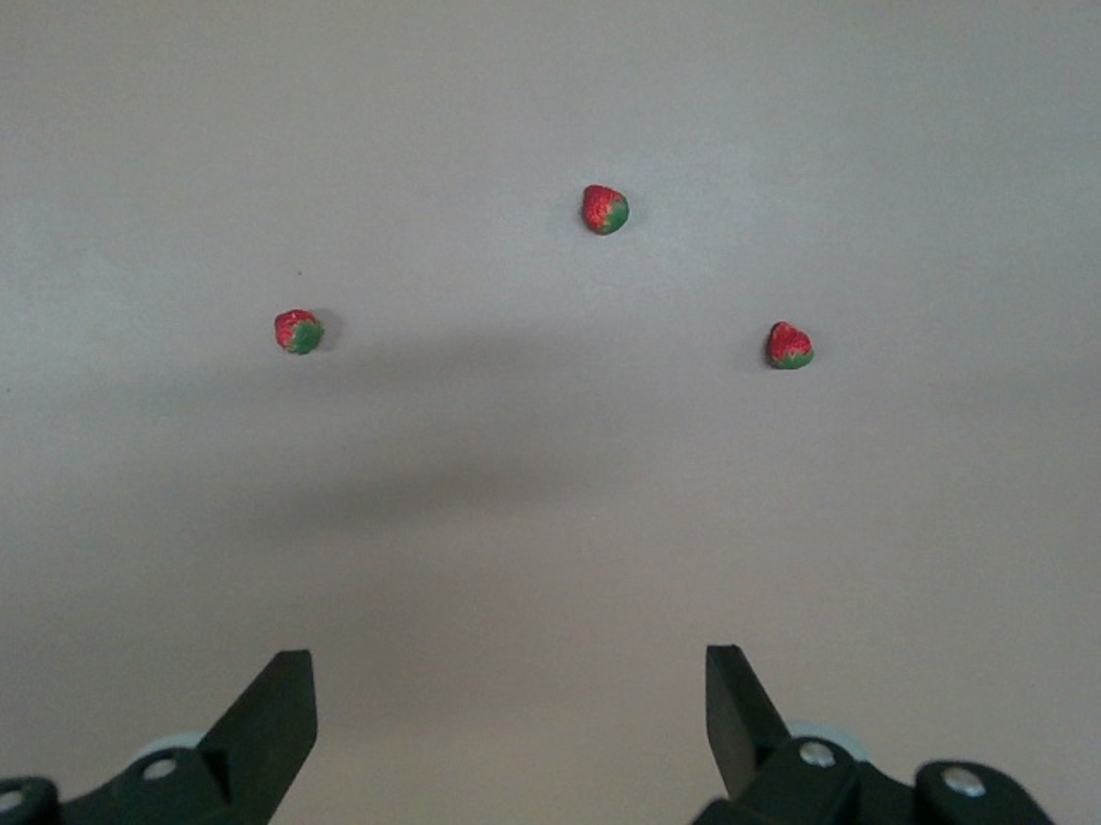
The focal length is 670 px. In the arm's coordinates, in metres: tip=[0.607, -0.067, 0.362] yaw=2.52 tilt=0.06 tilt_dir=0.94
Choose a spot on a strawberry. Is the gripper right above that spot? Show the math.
Strawberry: at (606, 210)
Where the gripper would land: (536, 408)
Offset right in the image ≈ 0.053 m
Offset up in the image ≈ 0.147 m
Image right, in the arm's axes = (cos(yaw), sin(yaw)) = (cos(2.52), sin(2.52)) = (-0.813, 0.582)
Image up, in the arm's axes = (-sin(yaw), cos(yaw)) = (-0.582, -0.813)
Move = offset right · image right + offset up · image up = 0.053 · (-0.813, 0.582) + 0.147 · (-0.582, -0.813) = (-0.129, -0.089) m
Goal = tip + move = (0.607, -0.067) + (-0.129, -0.089) = (0.478, -0.156) m
Distance to move = √((-0.129)² + (-0.089)²) = 0.157 m
Lined up (within 0.02 m)? 0.157 ≥ 0.02, so no
